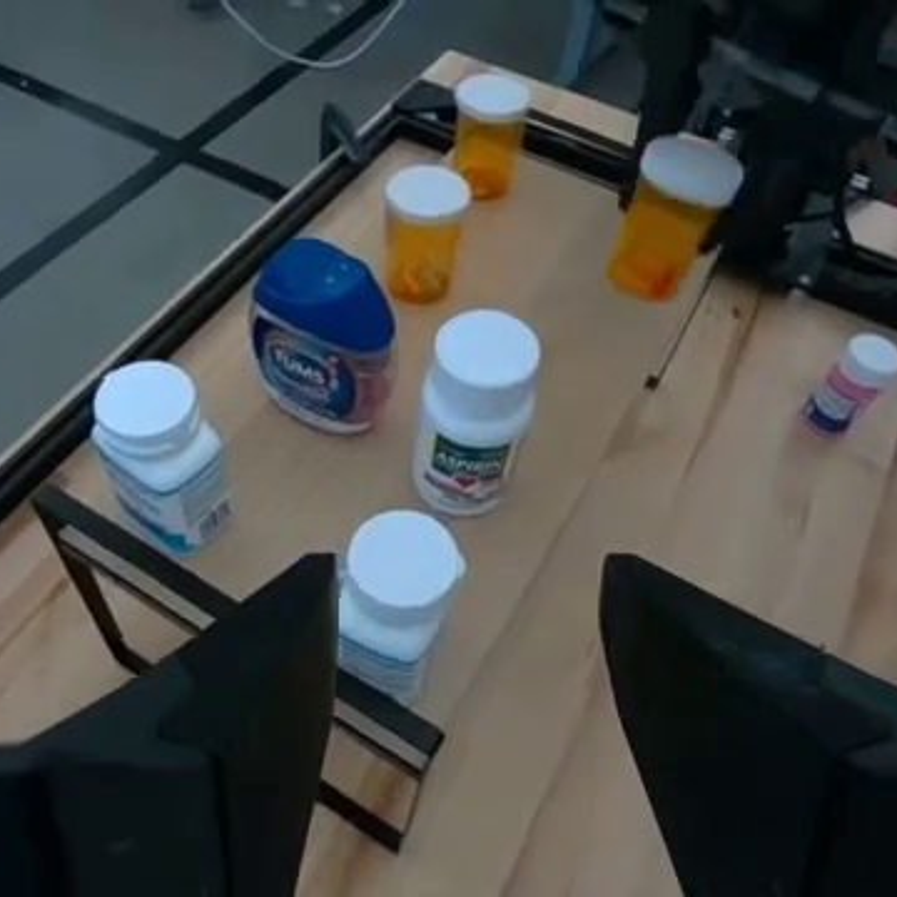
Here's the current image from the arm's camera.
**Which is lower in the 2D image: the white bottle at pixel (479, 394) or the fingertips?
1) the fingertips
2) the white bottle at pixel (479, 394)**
1

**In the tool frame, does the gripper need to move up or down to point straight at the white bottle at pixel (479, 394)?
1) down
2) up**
1

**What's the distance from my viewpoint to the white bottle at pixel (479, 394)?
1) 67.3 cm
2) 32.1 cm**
2

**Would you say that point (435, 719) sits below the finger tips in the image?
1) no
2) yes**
2

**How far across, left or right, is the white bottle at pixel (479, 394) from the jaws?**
Right by 1.9 cm

